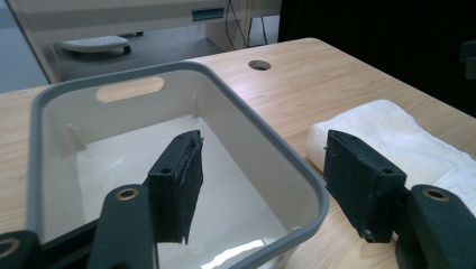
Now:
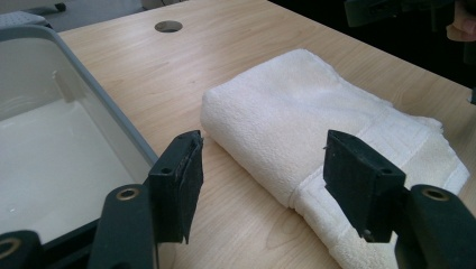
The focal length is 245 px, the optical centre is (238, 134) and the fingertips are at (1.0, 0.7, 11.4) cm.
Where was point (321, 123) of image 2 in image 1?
[413, 163]
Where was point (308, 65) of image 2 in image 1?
[392, 114]
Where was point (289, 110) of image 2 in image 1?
[384, 149]
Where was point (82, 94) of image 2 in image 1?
[207, 113]
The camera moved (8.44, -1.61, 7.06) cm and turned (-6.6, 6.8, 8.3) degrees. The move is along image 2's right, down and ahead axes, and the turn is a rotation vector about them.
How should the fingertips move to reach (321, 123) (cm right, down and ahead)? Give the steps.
Same point in image 1: (413, 163)
Lens distortion: small
Corrected for the turn = (413, 163) rotated by (6.6, -6.8, -8.3) degrees = (372, 112)
Parallax in x = 372 - 321 = 51 px
Pixels from centre = 372 - 238 = 134 px
Depth = (focal length · move right - pixels from centre · move ahead) / parallax = (245 · 8.44 - 134 · 7.06) / 51 = (2067.8 - 946.04) / 51 = 1121.76 / 51 = 22.0 cm
Right of the camera = (x - centre x) · depth / focal length = (321 - 238) · 22.0 / 245 = 7.5 cm
Down from the camera = (y - centre y) · depth / focal length = (123 - 134) · 22.0 / 245 = -1.0 cm
From the fingertips = (right, down, depth) - fingertips = (7.5, -1.0, 22.0) - (1.0, 0.7, 11.4) = (6.5, -1.7, 10.6) cm
Between the fingers? no
